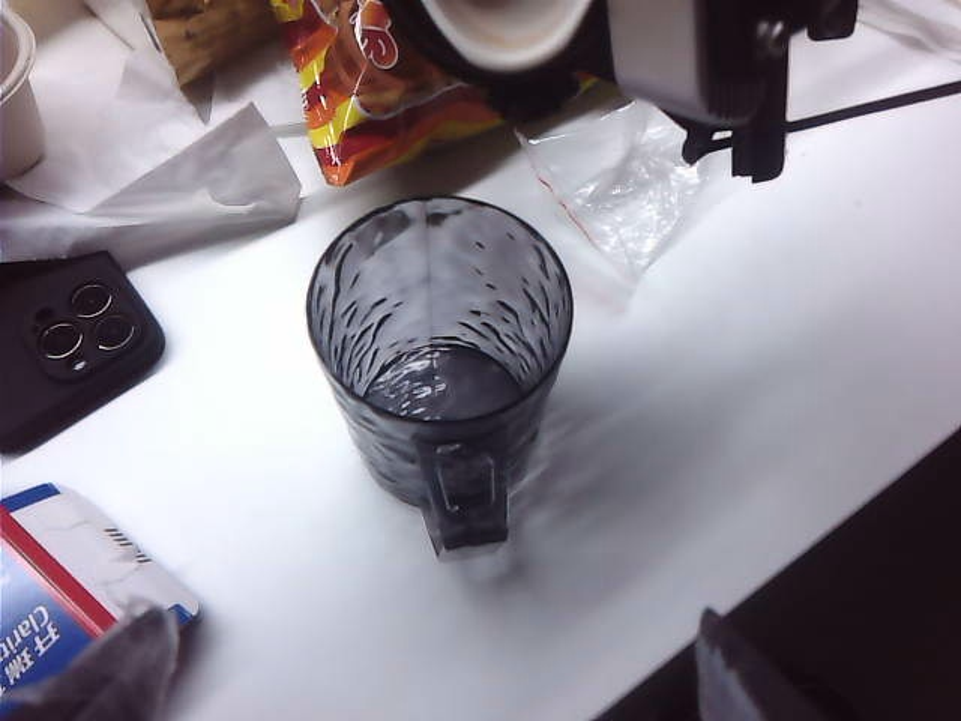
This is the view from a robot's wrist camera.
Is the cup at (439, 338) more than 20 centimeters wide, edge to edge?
No.
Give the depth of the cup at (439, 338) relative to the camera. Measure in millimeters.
Approximately 280 millimeters.
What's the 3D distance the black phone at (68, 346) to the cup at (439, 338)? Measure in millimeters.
Approximately 148 millimeters.
